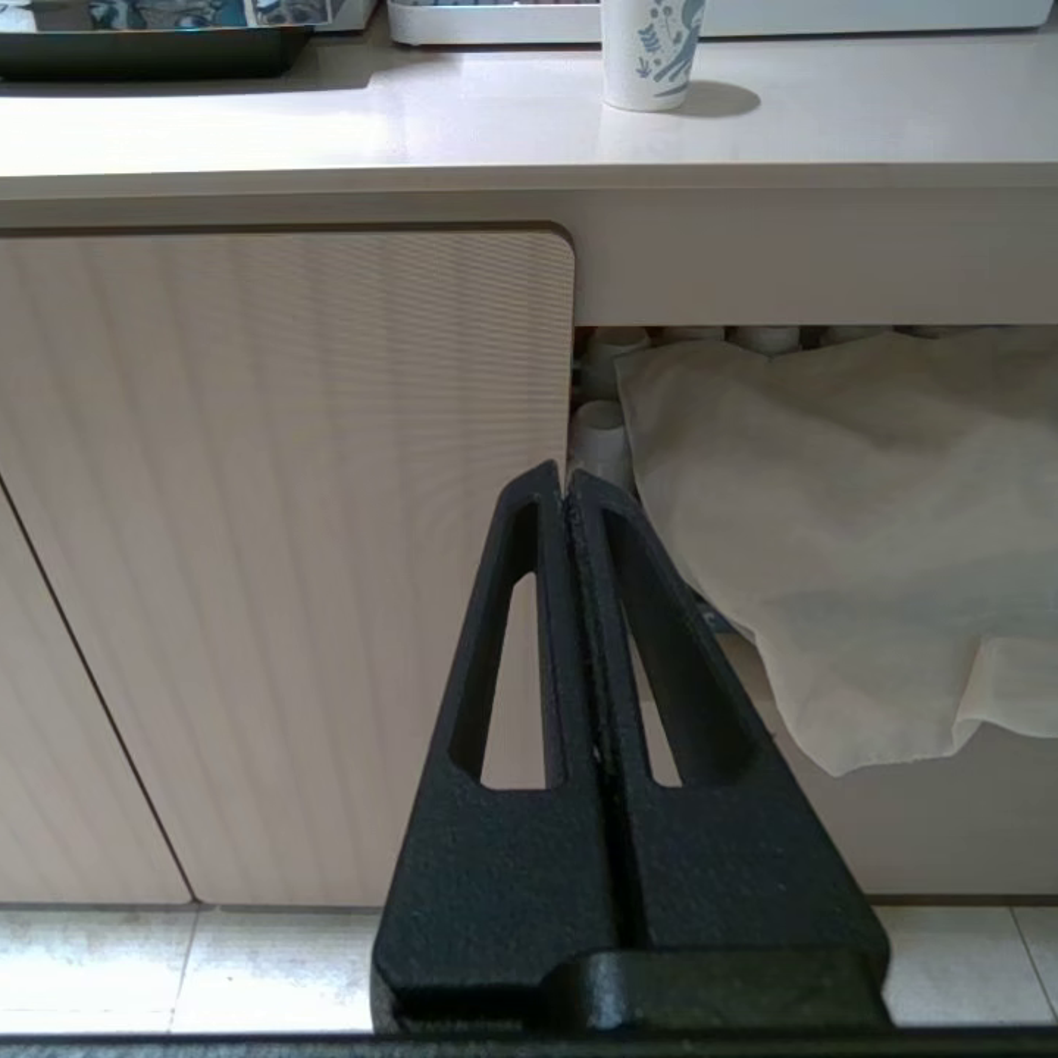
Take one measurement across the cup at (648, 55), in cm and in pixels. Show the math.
Real size ≈ 5.5 cm
Edge pixels: (603, 55), (694, 55)
Size in pixels = 694 - 603 = 91 px
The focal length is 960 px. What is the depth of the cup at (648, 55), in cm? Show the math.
Distance = focal length · real size / size in pixels = 960 · 5.5 / 91 = 58.0 cm
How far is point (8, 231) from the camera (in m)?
0.569
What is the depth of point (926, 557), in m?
0.848
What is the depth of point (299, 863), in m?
1.039
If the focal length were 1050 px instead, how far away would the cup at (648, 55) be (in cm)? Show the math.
Distance = focal length · real size / size in pixels = 1050 · 5.5 / 91 = 63.5 cm
